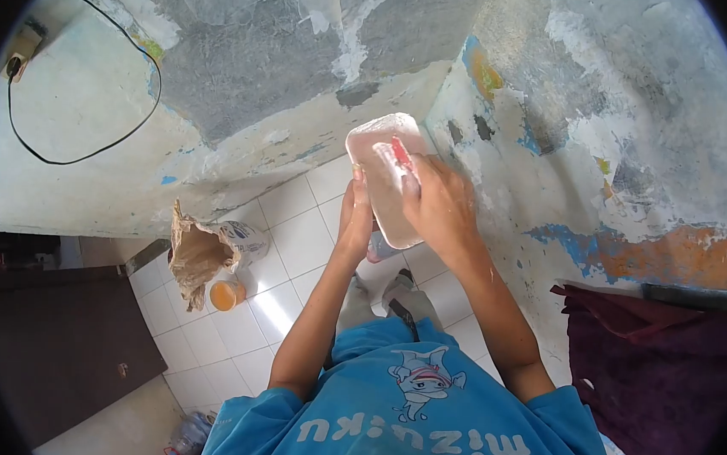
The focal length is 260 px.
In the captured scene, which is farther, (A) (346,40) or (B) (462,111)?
(B) (462,111)

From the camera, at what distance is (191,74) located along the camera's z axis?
40.5 cm

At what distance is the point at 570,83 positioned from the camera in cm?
40.3

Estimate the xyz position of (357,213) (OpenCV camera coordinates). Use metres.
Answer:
(-0.008, -0.019, 0.354)

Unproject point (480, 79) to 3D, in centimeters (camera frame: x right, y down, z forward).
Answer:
(40.1, -51.2, 73.2)

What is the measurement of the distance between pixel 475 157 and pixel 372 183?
814mm

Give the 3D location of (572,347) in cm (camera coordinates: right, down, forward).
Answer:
(84.7, 48.4, 72.4)

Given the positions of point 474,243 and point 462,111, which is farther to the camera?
point 462,111

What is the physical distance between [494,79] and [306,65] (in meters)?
0.577

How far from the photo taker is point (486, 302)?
295mm

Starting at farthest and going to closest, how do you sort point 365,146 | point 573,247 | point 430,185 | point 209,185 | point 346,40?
point 209,185
point 573,247
point 346,40
point 365,146
point 430,185

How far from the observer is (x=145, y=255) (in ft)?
4.514

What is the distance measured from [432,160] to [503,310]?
212mm

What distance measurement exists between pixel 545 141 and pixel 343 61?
2.031 feet

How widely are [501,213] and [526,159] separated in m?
0.355

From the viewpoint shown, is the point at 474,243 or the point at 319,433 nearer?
the point at 319,433

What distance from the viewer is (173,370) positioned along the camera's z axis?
1.229 metres

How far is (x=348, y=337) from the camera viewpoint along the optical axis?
510 mm

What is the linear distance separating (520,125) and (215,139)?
0.949 m

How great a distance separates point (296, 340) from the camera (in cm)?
34.2

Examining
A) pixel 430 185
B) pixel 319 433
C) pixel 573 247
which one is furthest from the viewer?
pixel 573 247

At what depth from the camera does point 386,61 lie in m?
0.699

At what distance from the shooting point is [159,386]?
1155 mm
